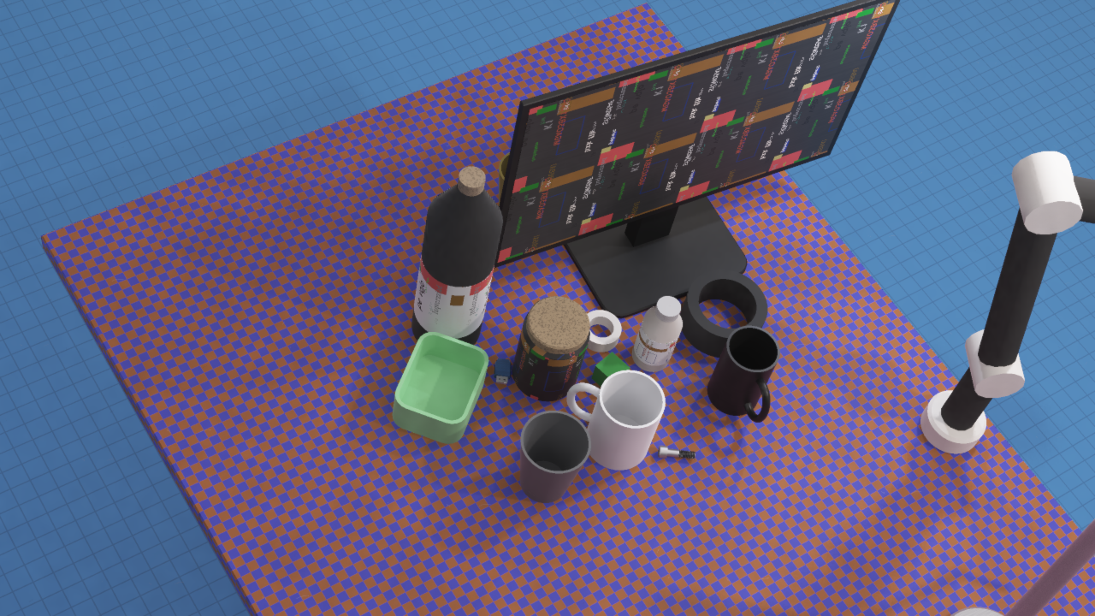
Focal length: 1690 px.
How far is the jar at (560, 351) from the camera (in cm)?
201.8
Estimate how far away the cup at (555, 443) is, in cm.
205.1
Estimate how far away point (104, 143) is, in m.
3.105
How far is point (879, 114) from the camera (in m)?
3.420
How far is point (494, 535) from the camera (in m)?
1.997
